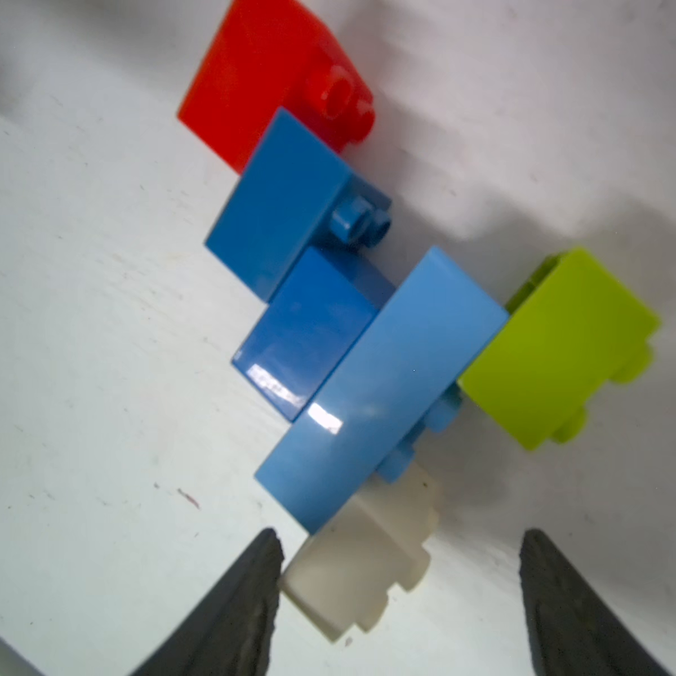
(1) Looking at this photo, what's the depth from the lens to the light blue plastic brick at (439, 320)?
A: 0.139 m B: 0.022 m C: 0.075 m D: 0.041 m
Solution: C: 0.075 m
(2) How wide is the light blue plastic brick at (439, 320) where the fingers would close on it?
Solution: 0.020 m
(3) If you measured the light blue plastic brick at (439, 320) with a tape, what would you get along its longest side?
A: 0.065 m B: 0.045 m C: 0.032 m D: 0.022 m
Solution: A: 0.065 m
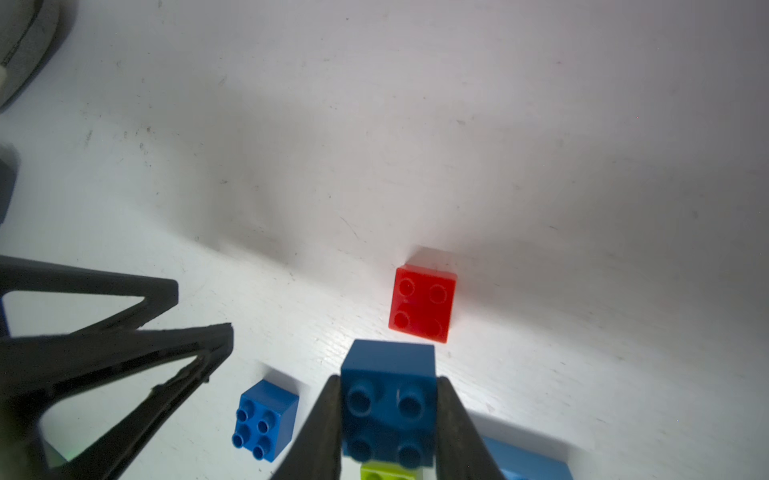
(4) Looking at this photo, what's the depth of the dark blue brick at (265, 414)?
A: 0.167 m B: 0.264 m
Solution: A: 0.167 m
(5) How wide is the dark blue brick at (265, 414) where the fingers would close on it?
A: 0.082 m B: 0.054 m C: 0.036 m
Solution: C: 0.036 m
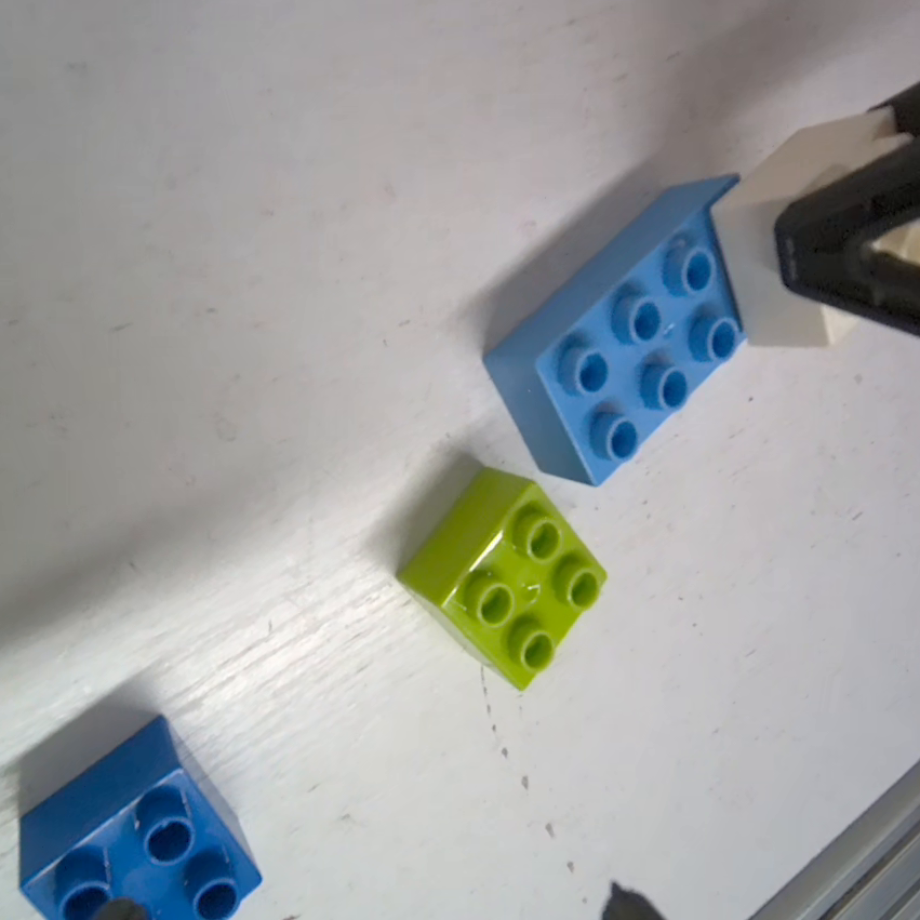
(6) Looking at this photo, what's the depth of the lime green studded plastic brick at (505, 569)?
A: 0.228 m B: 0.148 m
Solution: B: 0.148 m
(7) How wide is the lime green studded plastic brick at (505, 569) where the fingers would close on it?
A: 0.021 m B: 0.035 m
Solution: B: 0.035 m
